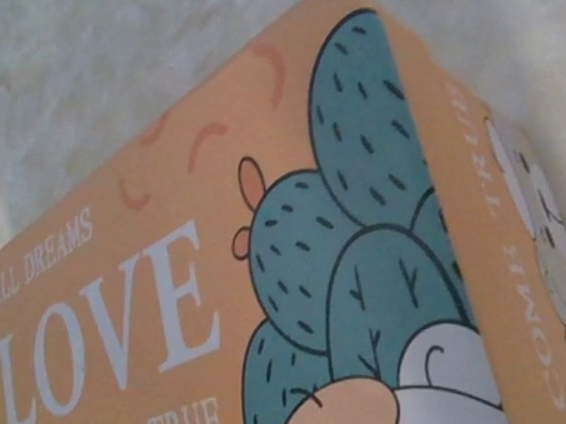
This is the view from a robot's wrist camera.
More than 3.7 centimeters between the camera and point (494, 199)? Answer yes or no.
Yes.
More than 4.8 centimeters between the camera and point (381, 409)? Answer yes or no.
Yes.
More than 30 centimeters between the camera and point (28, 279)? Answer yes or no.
No.
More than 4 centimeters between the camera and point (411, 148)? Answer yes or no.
Yes.
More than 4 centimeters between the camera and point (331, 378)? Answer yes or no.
Yes.
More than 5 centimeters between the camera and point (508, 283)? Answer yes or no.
Yes.
